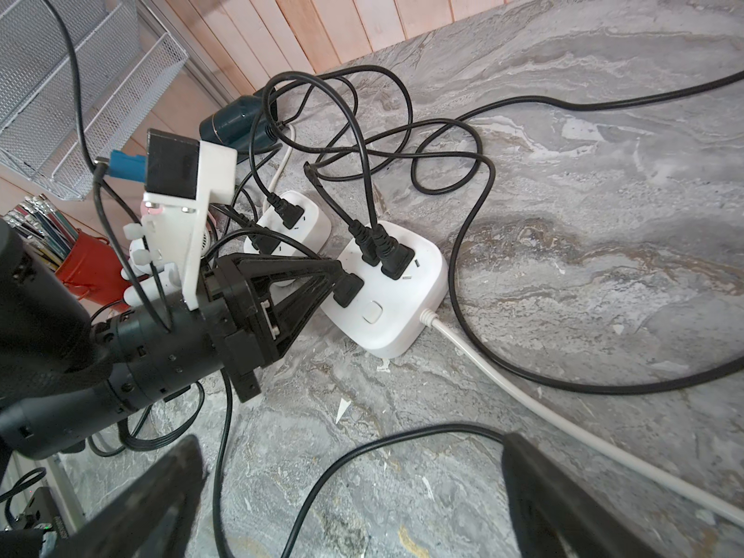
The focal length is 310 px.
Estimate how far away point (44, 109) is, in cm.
47.9
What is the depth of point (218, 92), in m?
0.742
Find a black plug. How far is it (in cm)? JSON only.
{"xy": [395, 254], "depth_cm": 24.8}
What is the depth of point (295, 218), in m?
0.354
